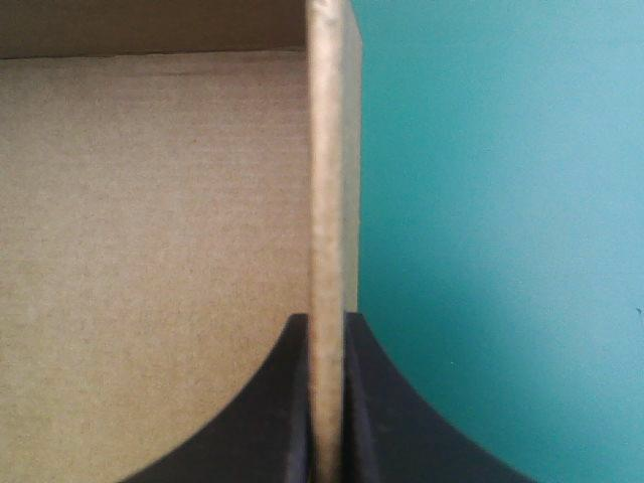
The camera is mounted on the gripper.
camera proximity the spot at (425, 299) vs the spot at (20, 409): the spot at (20, 409)
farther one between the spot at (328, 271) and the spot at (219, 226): the spot at (219, 226)
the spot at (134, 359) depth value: 17.3 centimeters
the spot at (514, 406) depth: 26.2 centimeters
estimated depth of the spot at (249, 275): 16.7 centimeters
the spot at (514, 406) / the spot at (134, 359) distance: 19.5 centimeters
